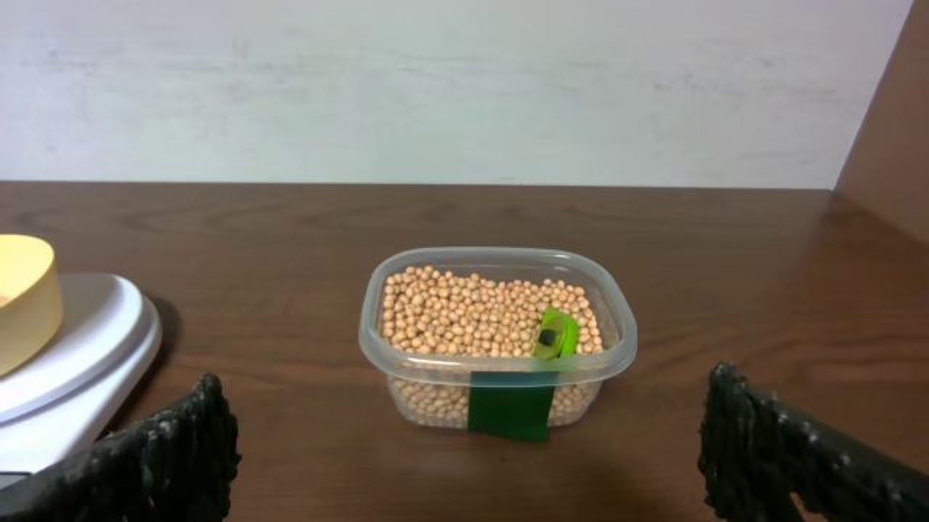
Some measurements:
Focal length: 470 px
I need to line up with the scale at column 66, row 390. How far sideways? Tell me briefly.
Just about 0.228 m left.
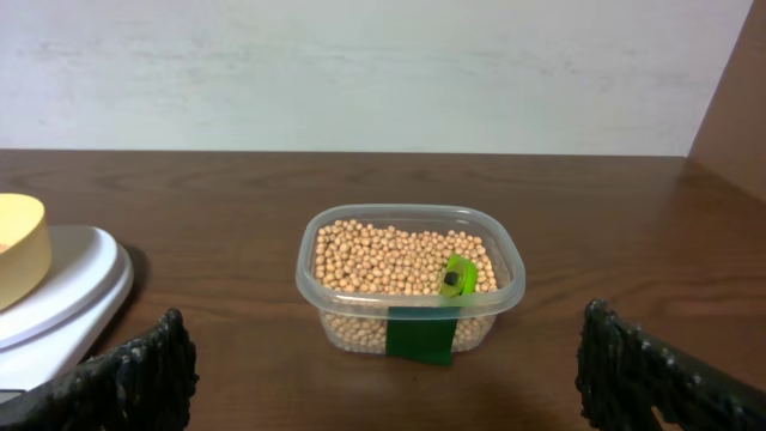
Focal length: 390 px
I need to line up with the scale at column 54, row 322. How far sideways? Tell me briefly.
Just about 0.227 m left.
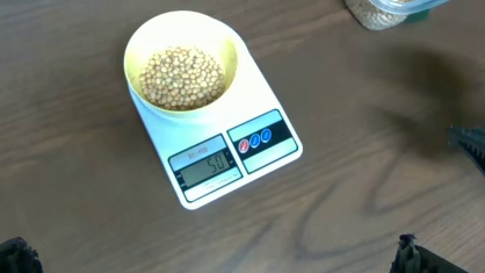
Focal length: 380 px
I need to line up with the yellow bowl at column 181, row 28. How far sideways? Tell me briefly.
Just about 0.041 m left.
